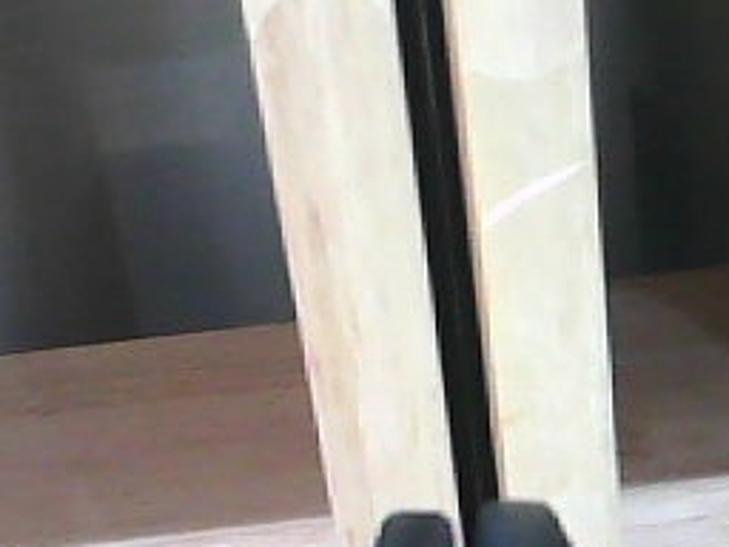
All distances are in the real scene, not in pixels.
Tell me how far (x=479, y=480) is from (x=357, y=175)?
0.169ft

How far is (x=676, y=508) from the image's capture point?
39.0 centimetres

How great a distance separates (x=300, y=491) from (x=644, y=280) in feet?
0.559

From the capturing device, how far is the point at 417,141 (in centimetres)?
18.5

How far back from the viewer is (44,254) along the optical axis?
605 millimetres

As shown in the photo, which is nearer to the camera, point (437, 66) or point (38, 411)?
point (437, 66)

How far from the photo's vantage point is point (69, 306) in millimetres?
615

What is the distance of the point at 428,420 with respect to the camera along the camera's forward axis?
0.648 feet

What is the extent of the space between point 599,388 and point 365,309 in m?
0.036

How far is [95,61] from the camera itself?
0.577 m

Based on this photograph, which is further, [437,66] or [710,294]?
[710,294]

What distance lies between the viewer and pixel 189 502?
43.2cm

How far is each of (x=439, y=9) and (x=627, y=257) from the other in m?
0.411

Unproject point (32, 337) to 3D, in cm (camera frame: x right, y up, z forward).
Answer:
(-14.1, -2.7, 61.9)

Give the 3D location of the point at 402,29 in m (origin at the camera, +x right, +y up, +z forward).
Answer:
(0.005, 0.031, 0.177)

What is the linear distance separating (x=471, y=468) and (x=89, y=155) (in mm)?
415

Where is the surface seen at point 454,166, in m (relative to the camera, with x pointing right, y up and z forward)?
(0.012, 0.014, 0.187)

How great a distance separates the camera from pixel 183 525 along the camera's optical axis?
42.1cm

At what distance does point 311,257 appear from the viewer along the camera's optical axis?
0.189 metres
